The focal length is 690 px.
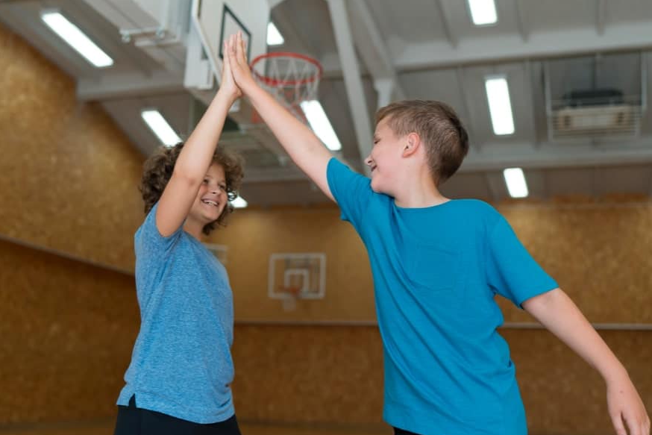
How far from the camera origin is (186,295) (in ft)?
6.15

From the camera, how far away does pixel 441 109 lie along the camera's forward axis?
68.5 inches

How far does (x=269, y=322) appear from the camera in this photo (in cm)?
1304

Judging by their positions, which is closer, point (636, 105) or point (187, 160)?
point (187, 160)

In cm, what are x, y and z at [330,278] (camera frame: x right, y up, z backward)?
(8, -114, -1281)

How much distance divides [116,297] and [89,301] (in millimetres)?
837

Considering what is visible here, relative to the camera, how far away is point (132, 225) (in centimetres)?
1184

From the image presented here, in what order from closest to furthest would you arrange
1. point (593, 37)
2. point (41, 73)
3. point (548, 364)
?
point (593, 37) < point (41, 73) < point (548, 364)

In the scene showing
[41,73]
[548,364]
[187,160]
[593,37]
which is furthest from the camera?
[548,364]

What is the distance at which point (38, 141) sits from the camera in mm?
9623

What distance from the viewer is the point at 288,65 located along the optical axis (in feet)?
27.9

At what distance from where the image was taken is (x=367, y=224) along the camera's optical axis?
1.71 metres

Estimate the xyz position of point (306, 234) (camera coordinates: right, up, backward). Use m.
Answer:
(-0.37, -0.33, -13.23)

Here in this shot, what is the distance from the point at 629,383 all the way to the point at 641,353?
37.2 feet

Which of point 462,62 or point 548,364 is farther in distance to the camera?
point 548,364

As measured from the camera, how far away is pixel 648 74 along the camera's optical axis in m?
8.97

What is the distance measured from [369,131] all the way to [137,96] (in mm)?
4108

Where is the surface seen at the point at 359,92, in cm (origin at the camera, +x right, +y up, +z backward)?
(40, 147, -806)

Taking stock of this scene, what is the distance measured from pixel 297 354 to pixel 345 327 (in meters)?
1.08

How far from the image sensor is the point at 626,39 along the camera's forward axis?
26.9 ft

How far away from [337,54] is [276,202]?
479 cm

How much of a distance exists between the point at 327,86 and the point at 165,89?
237 cm

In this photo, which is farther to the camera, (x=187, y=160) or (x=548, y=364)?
(x=548, y=364)
